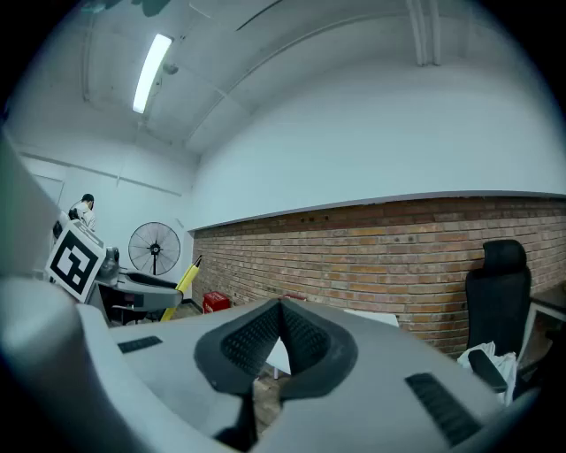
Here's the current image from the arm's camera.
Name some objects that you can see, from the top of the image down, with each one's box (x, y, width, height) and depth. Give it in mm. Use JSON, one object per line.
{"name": "yellow folded floor sign", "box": [160, 256, 42, 66], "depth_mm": 195}
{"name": "red box", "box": [203, 291, 27, 23], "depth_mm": 1256}

